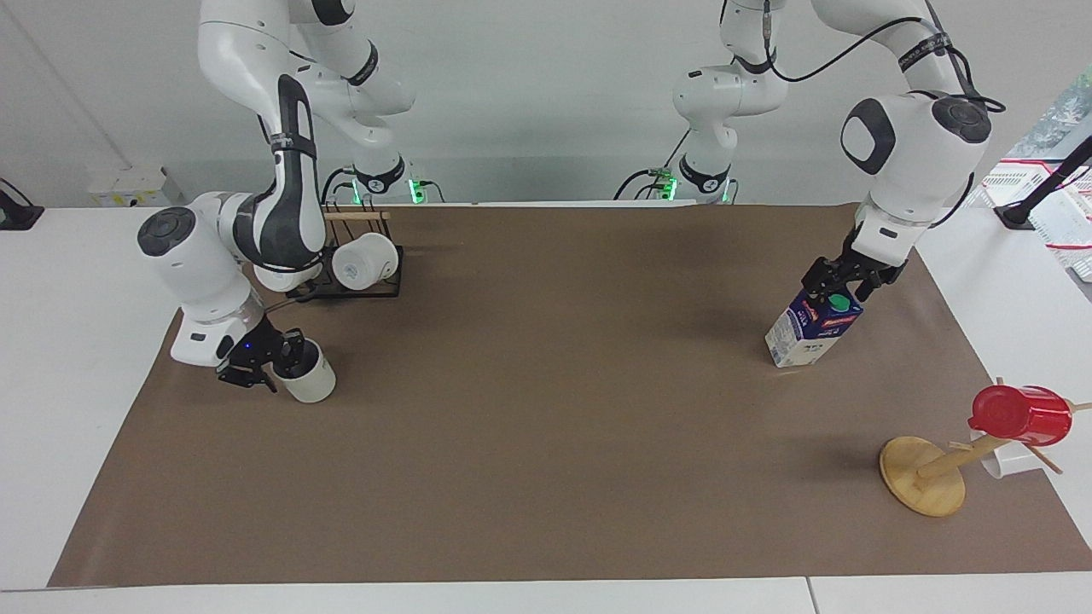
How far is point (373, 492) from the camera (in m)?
0.85
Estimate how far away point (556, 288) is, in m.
1.10
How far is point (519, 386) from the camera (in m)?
0.97
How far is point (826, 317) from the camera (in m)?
0.86
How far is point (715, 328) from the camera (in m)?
1.05
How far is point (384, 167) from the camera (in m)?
1.25
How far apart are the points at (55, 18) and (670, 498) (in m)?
1.99
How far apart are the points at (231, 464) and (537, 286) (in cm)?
63.5
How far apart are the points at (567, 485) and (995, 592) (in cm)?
65.9
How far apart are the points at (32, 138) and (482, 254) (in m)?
1.70
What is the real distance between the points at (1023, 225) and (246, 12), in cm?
163.7
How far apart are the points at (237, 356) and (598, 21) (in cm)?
130.7
